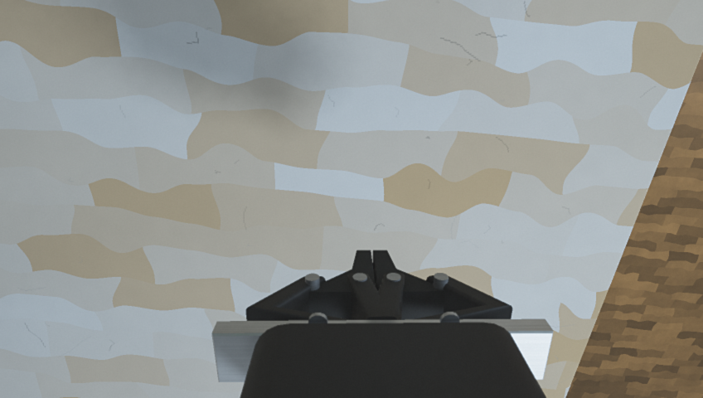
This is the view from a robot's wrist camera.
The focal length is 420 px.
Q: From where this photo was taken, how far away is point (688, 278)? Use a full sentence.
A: The picture puts point (688, 278) at a depth of 133.4 cm.
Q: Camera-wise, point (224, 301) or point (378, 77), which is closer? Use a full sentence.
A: Looking at point (224, 301) and point (378, 77), the camera sits closer to point (378, 77).
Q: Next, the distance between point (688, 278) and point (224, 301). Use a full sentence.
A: Measured point to point, point (688, 278) and point (224, 301) are 158.0 cm apart.
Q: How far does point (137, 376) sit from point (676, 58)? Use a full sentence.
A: The real-world distance between point (676, 58) and point (137, 376) is approximately 37.0 cm.
